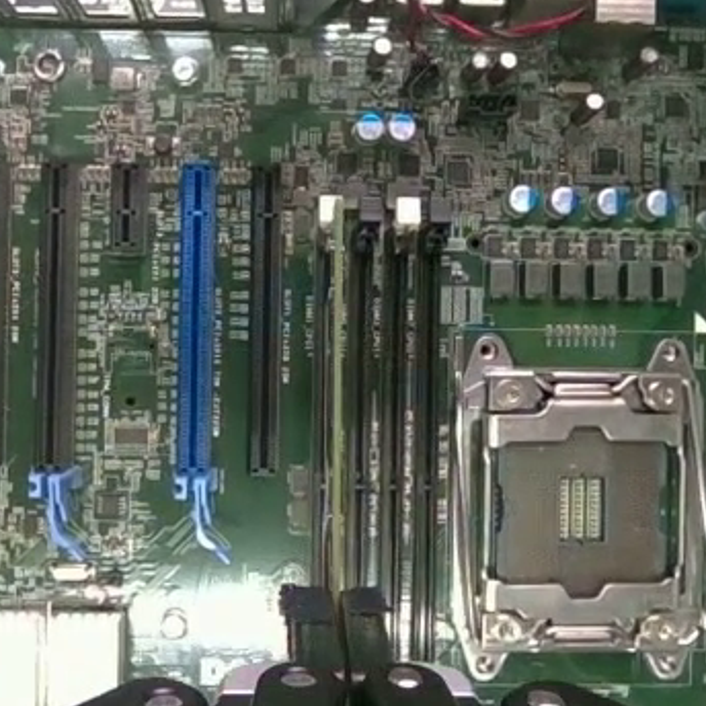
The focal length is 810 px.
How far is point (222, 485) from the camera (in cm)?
24.2
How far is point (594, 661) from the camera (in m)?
0.243
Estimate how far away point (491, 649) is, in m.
0.239
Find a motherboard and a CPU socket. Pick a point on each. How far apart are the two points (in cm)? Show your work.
Motherboard: at (212, 323), depth: about 24.1 cm
CPU socket: at (581, 528), depth: about 24.2 cm
Gap across the image: about 12.7 cm
Depth gap = 24.2 - 24.1 = 0.1 cm
Total distance = sqrt(gap across the image^2 + depth gap^2) = sqrt(12.7^2 + 0.1^2) = 12.7 cm
